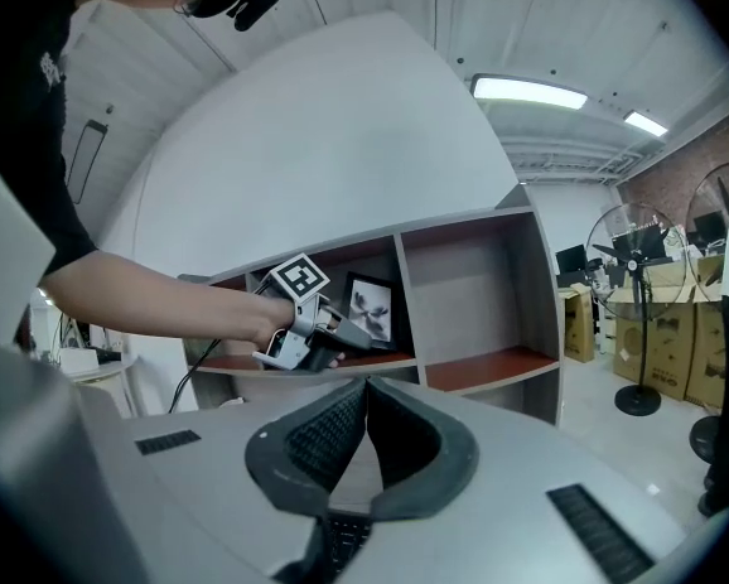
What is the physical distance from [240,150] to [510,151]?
3.225 m

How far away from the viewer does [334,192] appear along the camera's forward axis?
464 mm

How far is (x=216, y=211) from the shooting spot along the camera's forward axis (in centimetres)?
56.5

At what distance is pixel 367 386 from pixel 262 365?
0.336 meters

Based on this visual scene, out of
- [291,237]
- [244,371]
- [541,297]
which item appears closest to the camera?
[541,297]

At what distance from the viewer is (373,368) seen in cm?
31.1

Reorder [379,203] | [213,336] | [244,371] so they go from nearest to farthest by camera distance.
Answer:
1. [213,336]
2. [244,371]
3. [379,203]

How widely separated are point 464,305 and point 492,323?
0.256 feet

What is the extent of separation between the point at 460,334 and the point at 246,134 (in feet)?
3.358

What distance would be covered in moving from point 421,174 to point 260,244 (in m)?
0.486

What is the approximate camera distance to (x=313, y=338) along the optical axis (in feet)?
0.966

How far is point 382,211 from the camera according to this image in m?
0.436

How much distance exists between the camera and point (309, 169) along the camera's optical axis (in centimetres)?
48.3

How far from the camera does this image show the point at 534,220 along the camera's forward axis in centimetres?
25.2

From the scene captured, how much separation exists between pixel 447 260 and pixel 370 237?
0.645ft

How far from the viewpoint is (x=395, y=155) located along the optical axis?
43.3 centimetres

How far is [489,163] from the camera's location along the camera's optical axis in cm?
38.1

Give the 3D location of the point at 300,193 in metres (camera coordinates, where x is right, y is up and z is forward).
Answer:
(-0.182, 0.278, 0.486)

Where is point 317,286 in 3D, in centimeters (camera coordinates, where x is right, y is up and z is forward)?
(-6.8, 0.7, 26.8)

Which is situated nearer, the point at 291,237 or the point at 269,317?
the point at 269,317

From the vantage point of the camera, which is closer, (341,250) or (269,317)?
(269,317)

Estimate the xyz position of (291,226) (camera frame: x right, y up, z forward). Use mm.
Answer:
(-200, 179, 487)

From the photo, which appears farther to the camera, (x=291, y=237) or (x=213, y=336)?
(x=291, y=237)
